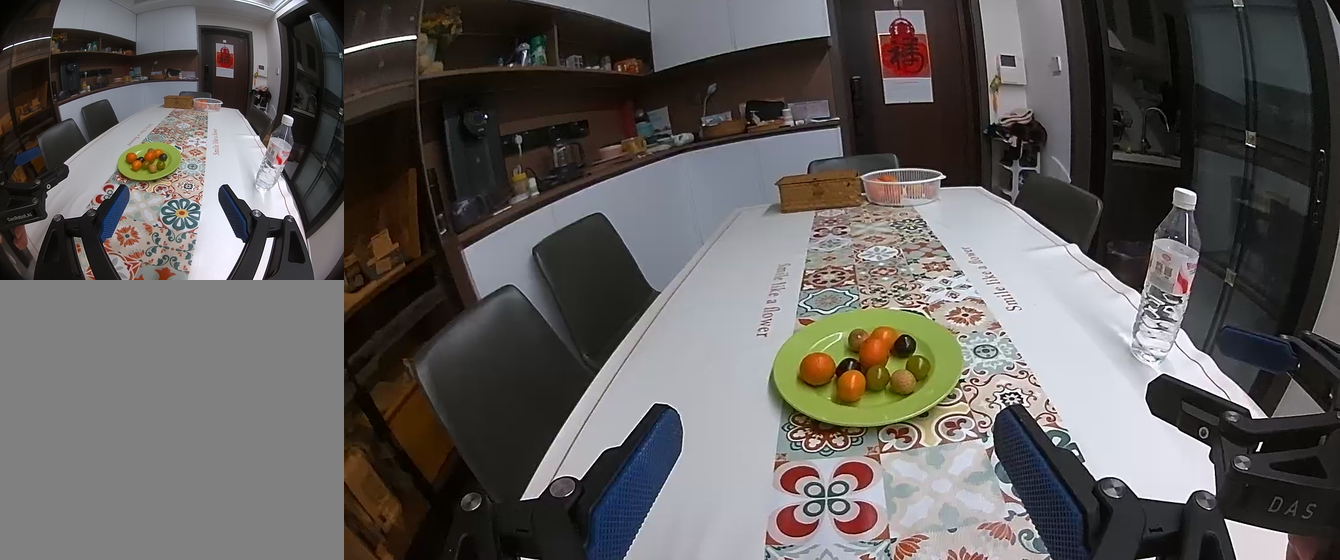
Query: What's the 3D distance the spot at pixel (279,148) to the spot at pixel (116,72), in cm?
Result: 233.4 cm
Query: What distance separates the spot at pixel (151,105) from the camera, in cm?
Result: 127.6 cm
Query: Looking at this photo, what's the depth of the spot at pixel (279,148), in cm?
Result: 23.6 cm
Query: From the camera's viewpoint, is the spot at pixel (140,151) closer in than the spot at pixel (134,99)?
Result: yes
